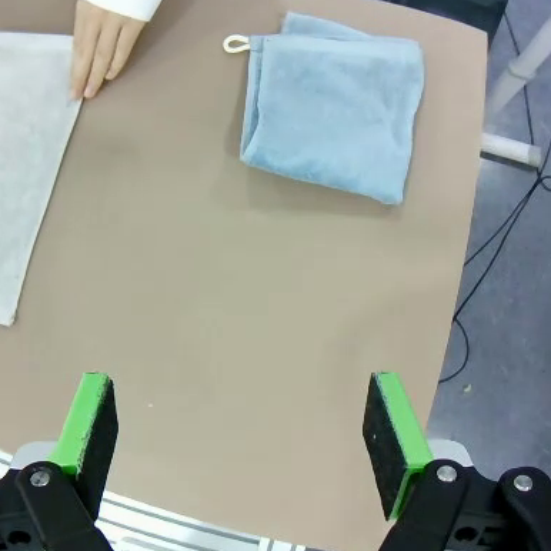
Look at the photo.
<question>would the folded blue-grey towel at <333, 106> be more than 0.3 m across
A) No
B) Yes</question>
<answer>A</answer>
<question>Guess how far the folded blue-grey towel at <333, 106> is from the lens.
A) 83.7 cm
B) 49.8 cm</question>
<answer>B</answer>
